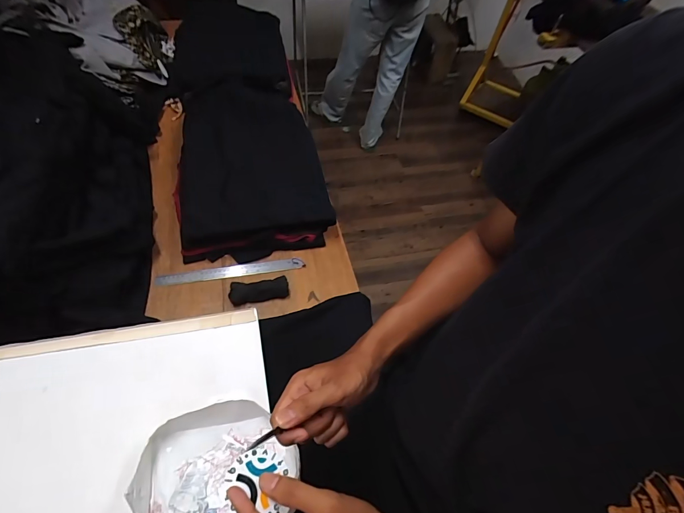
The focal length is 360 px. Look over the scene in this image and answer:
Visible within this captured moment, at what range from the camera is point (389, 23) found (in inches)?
70.28

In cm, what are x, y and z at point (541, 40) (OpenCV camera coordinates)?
(87.5, -94.7, 163.9)

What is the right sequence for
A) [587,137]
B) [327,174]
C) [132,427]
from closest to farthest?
1. [587,137]
2. [132,427]
3. [327,174]

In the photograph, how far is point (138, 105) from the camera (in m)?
1.006

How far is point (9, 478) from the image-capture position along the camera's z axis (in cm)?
43.1

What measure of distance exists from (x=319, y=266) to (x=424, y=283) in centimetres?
42.9

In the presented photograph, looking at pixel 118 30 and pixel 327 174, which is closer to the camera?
pixel 118 30

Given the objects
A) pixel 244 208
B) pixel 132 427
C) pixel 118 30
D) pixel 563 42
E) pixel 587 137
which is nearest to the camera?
pixel 587 137

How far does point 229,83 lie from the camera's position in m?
1.076

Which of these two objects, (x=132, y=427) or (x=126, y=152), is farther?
(x=126, y=152)

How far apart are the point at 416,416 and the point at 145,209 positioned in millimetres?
748

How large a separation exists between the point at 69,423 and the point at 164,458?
0.462ft

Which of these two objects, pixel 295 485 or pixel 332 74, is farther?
pixel 332 74

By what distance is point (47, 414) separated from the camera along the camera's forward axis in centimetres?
47.0

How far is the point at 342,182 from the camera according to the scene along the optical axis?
2082 mm

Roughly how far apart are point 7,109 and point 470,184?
2147mm

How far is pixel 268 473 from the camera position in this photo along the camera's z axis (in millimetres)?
312

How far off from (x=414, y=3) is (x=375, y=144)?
76.9 centimetres

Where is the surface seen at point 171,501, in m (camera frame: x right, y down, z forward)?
(-0.213, 0.306, 0.434)

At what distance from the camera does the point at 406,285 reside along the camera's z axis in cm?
179.4

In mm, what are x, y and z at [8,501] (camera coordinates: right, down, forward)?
(-407, 299, 418)

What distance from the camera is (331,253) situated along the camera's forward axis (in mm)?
883

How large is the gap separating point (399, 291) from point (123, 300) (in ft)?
4.112
